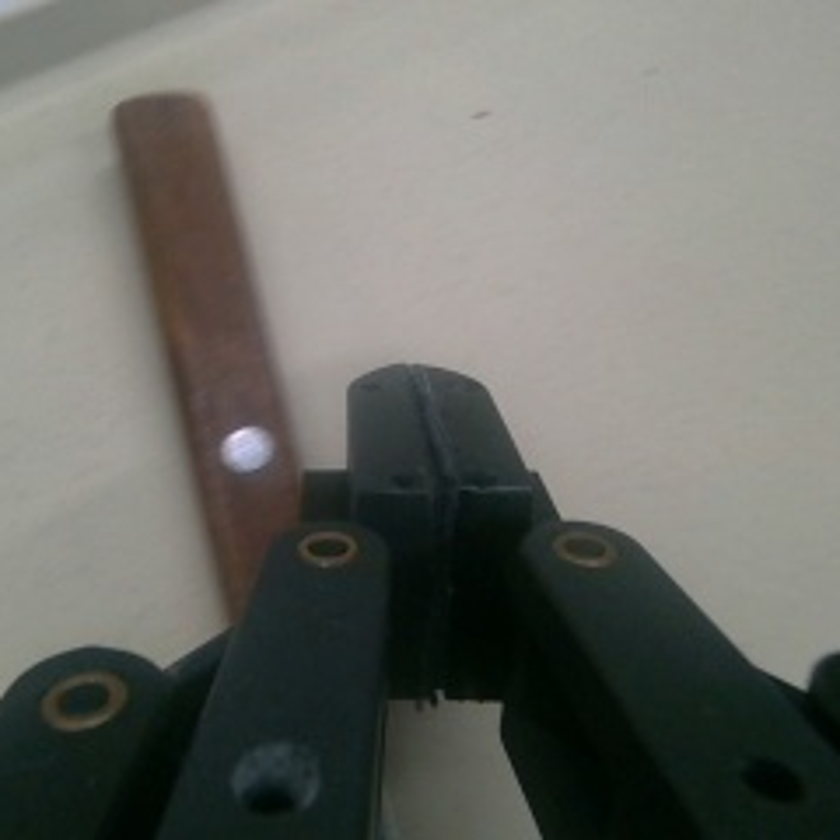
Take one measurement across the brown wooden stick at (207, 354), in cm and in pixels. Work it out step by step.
True size ≈ 1.6 cm
Edges: (169, 363), (268, 340)
Apparent size = √((268 - 169)² + (363 - 340)²) = 102 px
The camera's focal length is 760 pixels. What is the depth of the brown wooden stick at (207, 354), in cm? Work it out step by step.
Depth = focal length × true size / apparent size = 760 × 1.6 / 102 = 11.9 cm
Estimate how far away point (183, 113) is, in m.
0.129
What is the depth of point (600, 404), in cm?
13.4
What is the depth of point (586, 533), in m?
0.077
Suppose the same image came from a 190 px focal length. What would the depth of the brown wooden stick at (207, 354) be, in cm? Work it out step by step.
Depth = focal length × true size / apparent size = 190 × 1.6 / 102 = 3.0 cm
